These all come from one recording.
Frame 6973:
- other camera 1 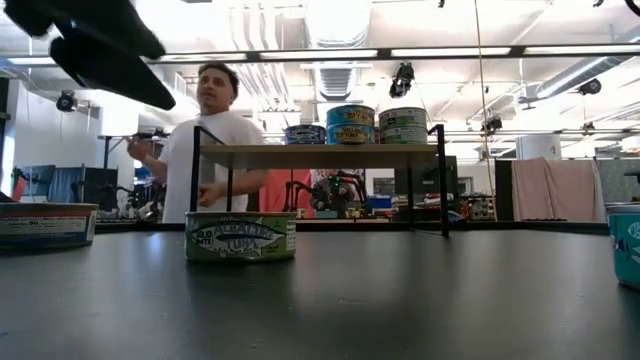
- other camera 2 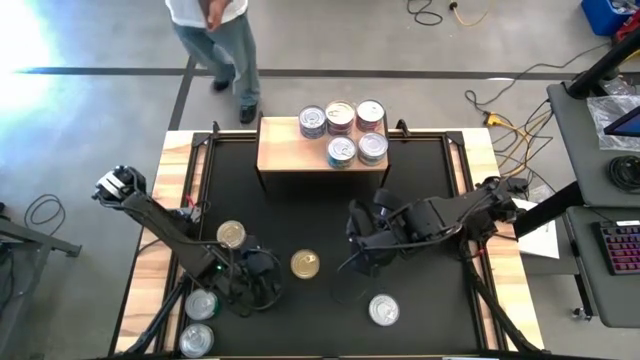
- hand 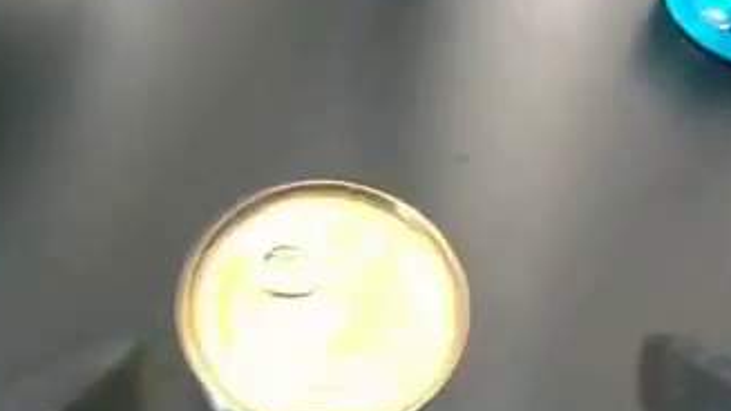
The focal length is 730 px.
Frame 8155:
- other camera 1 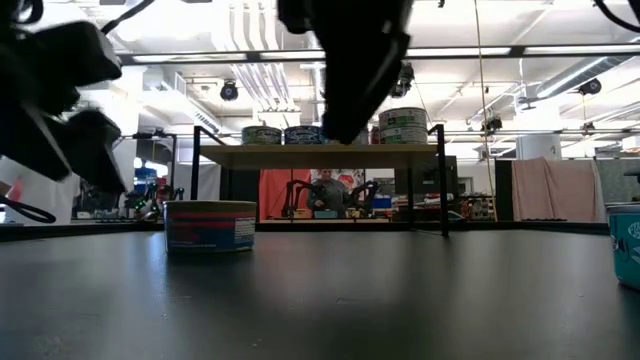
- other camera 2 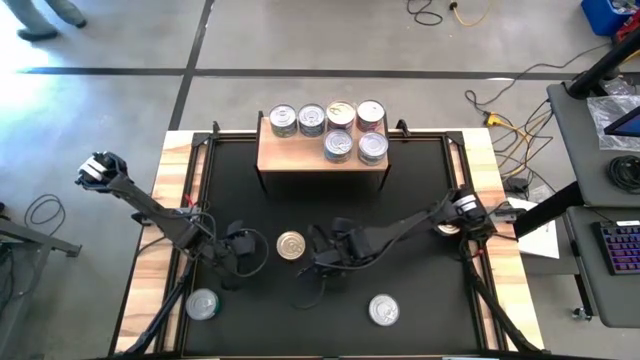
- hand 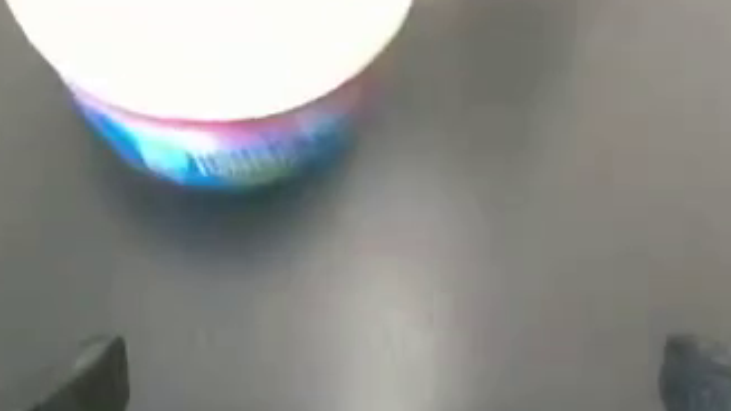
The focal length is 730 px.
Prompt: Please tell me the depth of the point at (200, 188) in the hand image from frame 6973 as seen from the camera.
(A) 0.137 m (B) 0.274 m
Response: B

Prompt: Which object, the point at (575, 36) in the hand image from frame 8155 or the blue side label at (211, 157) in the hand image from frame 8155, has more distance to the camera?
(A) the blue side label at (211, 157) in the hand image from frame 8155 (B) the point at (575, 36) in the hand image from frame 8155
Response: B

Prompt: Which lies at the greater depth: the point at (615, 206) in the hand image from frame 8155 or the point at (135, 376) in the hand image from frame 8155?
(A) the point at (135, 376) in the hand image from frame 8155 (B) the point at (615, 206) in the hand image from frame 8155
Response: B

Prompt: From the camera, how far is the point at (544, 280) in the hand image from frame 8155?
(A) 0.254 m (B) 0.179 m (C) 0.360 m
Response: B

